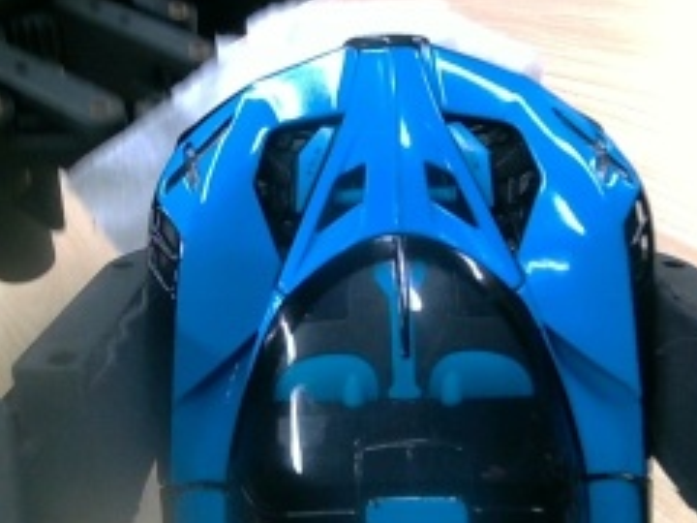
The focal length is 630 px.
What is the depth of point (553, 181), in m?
0.076
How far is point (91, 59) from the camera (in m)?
0.173
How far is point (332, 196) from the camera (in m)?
0.072
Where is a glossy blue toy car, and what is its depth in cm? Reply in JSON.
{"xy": [399, 225], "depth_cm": 7.0}
